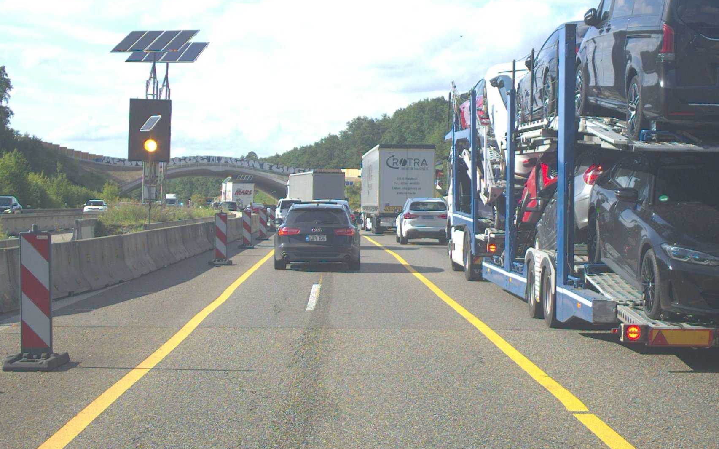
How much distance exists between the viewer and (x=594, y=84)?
51.9 ft

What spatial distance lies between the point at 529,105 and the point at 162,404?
440 inches

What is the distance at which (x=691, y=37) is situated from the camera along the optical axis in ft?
42.2

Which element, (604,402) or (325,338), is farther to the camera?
(325,338)

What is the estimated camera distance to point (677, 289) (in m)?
12.7

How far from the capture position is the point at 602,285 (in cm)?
1539

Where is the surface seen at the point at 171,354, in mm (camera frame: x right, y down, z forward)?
(-1846, 1262, 14154)

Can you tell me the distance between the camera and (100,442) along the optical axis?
902 cm

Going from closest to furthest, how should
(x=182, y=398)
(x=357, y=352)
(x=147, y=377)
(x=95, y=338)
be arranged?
1. (x=182, y=398)
2. (x=147, y=377)
3. (x=357, y=352)
4. (x=95, y=338)

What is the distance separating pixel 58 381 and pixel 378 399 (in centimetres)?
306

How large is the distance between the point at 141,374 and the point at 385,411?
2.80 metres

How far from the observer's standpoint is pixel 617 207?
50.8 ft

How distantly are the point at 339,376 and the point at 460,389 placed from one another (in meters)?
1.32

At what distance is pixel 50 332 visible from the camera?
1283 cm

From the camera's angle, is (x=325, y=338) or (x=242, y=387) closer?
(x=242, y=387)

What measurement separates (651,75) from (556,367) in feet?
9.65

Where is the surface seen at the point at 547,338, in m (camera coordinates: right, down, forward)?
(2.08, 1.26, 16.07)

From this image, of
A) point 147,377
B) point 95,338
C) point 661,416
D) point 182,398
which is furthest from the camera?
point 95,338

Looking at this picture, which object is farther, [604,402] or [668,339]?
[668,339]

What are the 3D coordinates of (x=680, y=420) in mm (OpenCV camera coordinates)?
(2272, 1377, 10242)

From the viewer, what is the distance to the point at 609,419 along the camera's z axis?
10.2 meters

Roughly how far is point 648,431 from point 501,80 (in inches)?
689

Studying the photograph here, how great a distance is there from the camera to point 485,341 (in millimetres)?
15931
